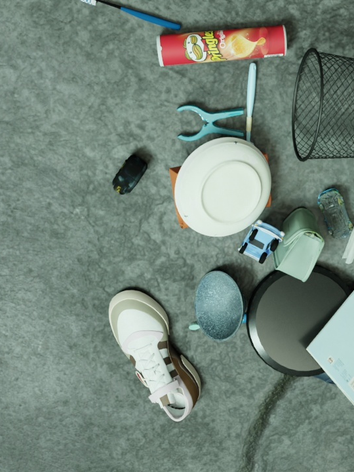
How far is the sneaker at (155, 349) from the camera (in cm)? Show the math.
Edges: (122, 290), (187, 415)
Real size across the view ~ 28.0 cm
Size in the image = sqrt((187 - 122)**2 + (415 - 290)**2) = 141 px
Focal length ~ 600 px
Depth = focal length * real size / size in the image = 600 * 28.0 / 141 = 119.1 cm
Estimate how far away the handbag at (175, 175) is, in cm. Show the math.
Edges: (169, 178), (269, 160)
Real size across the view ~ 18.5 cm
Size in the image = sqrt((269 - 169)**2 + (178 - 160)**2) = 102 px
Depth = focal length * real size / size in the image = 600 * 18.5 / 102 = 108.8 cm
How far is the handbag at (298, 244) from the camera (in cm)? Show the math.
Edges: (311, 211), (283, 273)
Real size across the view ~ 12.6 cm
Size in the image = sqrt((311 - 283)**2 + (273 - 211)**2) = 68 px
Depth = focal length * real size / size in the image = 600 * 12.6 / 68 = 111.2 cm
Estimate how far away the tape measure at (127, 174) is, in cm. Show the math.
Edges: (141, 157), (117, 192)
Real size across the view ~ 7.7 cm
Size in the image = sqrt((141 - 117)**2 + (192 - 157)**2) = 42 px
Depth = focal length * real size / size in the image = 600 * 7.7 / 42 = 110.0 cm
